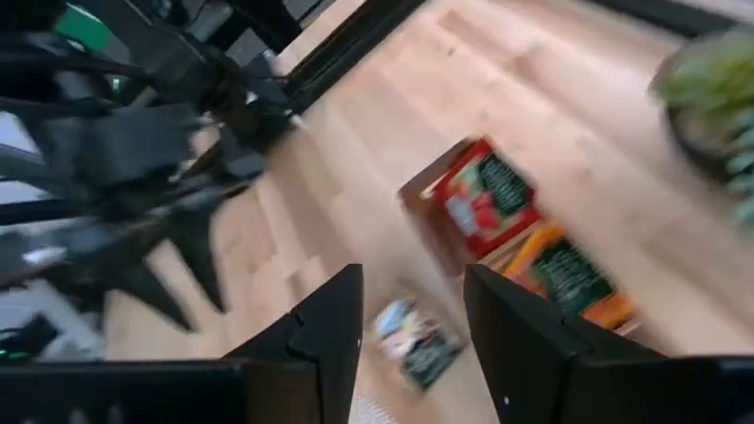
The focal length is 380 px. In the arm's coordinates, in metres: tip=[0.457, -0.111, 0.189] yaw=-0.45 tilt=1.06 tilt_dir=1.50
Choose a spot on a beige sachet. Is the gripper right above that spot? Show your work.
Beige sachet: at (411, 336)
Going straight down, the gripper lands at: (563, 378)
Error right in the picture ≈ -0.105 m
Error up in the picture ≈ 0.041 m
Picture right, in the arm's axes = (cos(yaw), sin(yaw)) = (cos(-0.45), sin(-0.45)) = (0.900, -0.435)
Picture up, in the arm's axes = (-sin(yaw), cos(yaw)) = (0.435, 0.900)
Move = error right · picture right + error up · picture up = -0.105 · (0.900, -0.435) + 0.041 · (0.435, 0.900) = (-0.077, 0.083) m
Target = tip + move = (0.457, -0.111) + (-0.077, 0.083) = (0.380, -0.028) m
Distance to move = √((-0.077)² + 0.083²) = 0.113 m
Lined up (within 0.02 m)? 0.113 ≥ 0.02, so no
